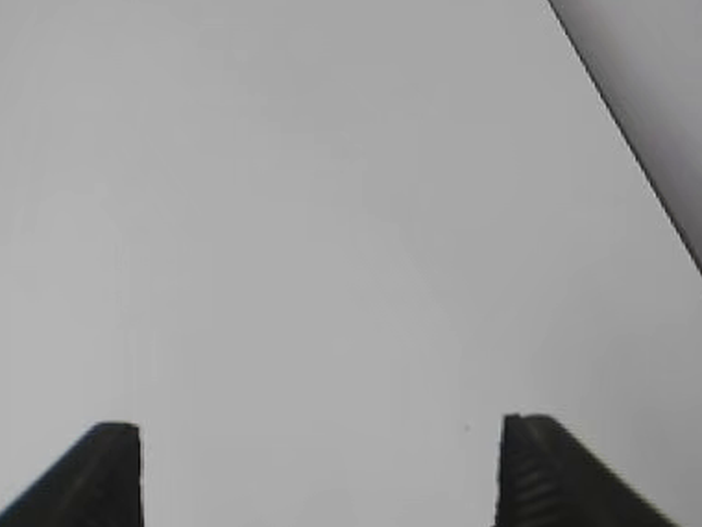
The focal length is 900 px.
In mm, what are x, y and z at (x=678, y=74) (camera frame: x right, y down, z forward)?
(181, -104, 511)

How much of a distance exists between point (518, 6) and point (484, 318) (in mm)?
259

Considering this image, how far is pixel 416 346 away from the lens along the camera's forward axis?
1.370 ft

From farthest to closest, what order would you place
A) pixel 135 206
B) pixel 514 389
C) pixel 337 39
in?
pixel 337 39
pixel 135 206
pixel 514 389

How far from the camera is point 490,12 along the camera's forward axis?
1.940ft

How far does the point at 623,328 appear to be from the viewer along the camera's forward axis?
0.437 metres

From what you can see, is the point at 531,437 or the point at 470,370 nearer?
the point at 531,437

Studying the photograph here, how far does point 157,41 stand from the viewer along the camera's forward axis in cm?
54.1

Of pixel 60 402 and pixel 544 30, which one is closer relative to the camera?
pixel 60 402

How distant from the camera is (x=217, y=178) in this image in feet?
1.555

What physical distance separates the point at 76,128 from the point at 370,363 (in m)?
0.210

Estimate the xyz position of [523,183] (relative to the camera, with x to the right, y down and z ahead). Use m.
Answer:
(0.093, -0.043, 0.493)

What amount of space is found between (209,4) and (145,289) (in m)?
0.226

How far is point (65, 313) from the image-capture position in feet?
1.346

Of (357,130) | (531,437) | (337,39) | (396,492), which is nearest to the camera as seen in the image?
(531,437)

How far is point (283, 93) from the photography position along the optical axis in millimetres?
522

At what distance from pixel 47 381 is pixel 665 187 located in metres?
0.362

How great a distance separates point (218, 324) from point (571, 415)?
16.4 centimetres

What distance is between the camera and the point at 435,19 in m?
0.581

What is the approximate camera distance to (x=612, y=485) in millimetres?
98

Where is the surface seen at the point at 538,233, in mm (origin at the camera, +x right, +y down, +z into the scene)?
(97, -15, 470)

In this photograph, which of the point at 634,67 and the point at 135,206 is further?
the point at 634,67
